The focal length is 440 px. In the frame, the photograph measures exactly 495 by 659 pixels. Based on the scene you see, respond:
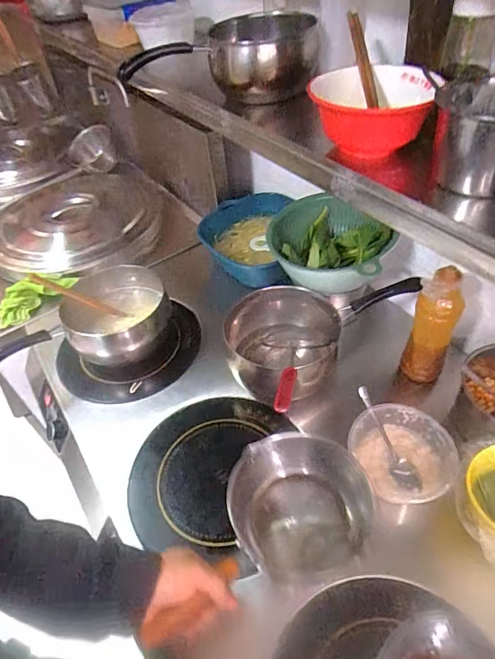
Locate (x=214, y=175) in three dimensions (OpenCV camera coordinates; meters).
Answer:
(-0.085, -0.396, 1.123)

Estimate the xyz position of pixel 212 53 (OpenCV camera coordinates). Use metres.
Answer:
(-0.048, -0.371, 0.587)

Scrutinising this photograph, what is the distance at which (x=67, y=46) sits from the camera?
1023 mm

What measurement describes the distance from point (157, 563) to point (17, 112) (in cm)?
155.4

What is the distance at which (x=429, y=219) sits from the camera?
44.1 cm

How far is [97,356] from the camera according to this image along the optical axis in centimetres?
78.8

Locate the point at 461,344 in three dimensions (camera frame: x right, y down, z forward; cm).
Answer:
(37.4, 2.7, 76.4)

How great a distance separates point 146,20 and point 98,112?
20.03 inches

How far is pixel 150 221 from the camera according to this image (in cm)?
118.2

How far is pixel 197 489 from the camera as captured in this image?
2.138ft

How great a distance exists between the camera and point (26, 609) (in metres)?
0.401

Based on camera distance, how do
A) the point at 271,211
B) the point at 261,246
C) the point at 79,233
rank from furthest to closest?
the point at 79,233 → the point at 271,211 → the point at 261,246

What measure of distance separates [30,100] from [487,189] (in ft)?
4.779

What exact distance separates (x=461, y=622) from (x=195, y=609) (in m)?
0.305

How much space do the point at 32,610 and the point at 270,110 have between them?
69.8 centimetres

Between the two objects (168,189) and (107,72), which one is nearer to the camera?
(107,72)

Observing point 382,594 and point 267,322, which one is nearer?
point 382,594

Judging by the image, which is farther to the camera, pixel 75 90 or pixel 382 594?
pixel 75 90

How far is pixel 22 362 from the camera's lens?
3.046 ft

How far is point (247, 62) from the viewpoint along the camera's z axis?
615 millimetres

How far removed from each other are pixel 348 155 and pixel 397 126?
0.227 feet

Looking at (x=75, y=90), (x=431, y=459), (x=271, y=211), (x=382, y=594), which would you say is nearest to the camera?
(x=382, y=594)

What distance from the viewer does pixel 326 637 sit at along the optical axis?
533 millimetres
